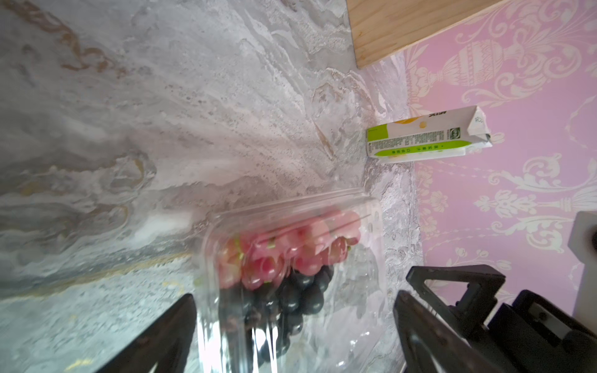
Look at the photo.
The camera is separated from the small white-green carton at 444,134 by 25.7 cm.
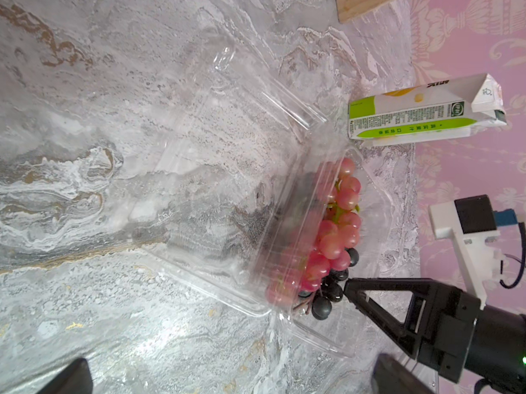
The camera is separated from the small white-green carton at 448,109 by 28.1 cm.
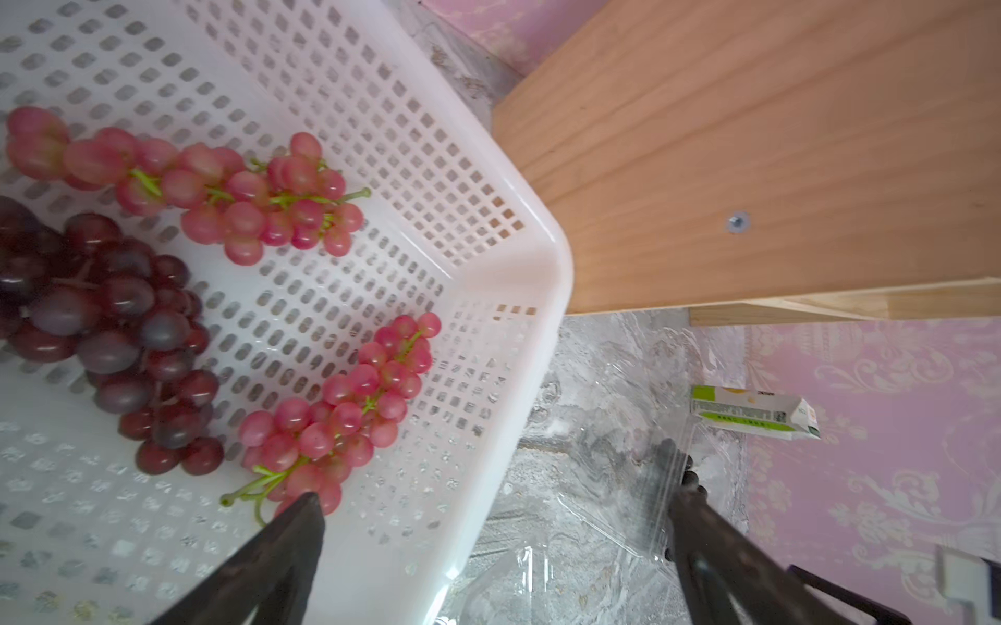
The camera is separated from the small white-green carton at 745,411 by 48.2 cm.
